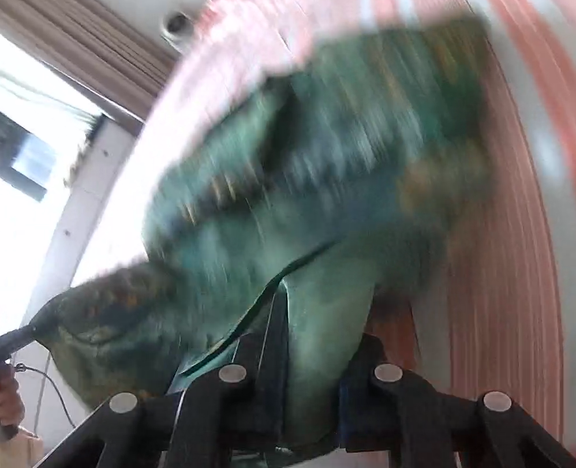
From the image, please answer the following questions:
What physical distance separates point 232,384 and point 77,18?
9.115 feet

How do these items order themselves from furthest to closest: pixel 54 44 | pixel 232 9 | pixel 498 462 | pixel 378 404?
1. pixel 54 44
2. pixel 232 9
3. pixel 378 404
4. pixel 498 462

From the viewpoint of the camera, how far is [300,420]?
75mm

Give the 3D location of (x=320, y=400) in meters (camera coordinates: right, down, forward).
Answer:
(0.007, 0.040, 0.078)

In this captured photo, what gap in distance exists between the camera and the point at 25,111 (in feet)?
7.104

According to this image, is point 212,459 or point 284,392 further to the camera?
point 284,392

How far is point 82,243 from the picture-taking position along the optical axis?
1.993 meters

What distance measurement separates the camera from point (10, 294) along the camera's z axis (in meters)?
1.832

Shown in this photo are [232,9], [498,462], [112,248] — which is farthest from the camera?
[232,9]

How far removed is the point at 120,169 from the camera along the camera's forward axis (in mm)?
2205

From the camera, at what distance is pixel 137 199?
0.869 meters

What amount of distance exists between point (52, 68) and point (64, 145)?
2.654 feet

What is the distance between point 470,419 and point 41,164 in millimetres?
3212

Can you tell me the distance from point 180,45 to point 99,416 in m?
2.463

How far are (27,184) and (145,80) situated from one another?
1.322 meters

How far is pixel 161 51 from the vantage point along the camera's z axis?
7.628 feet

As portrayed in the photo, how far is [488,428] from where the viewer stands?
2.16 inches

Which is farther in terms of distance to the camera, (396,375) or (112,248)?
(112,248)

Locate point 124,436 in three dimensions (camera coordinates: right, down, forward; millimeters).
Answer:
(-33, 41, 58)

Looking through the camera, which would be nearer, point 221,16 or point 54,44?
point 221,16

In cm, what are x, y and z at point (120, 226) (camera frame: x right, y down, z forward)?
(-44.2, -1.5, 86.7)

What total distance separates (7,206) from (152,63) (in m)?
1.626

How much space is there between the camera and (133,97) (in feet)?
7.085
